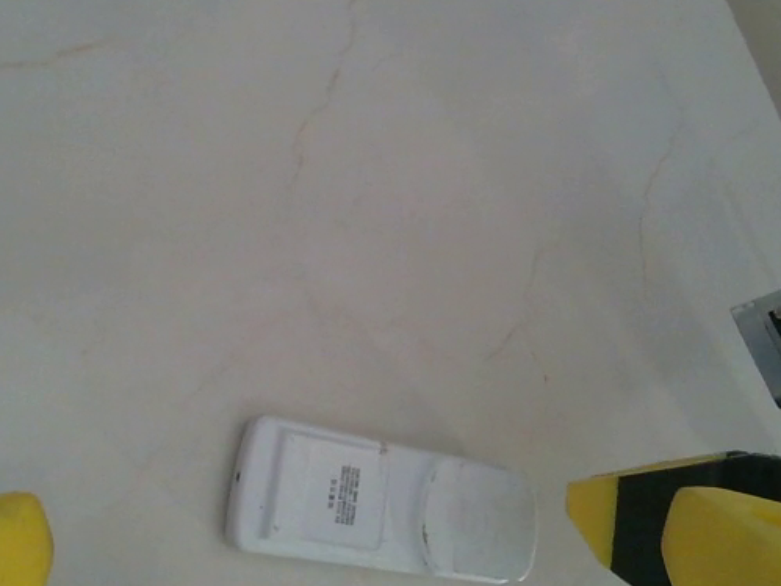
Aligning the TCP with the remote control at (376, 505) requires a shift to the right.
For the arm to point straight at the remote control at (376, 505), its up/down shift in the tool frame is 5 in down.
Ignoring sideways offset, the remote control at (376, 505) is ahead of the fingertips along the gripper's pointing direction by 5 in.
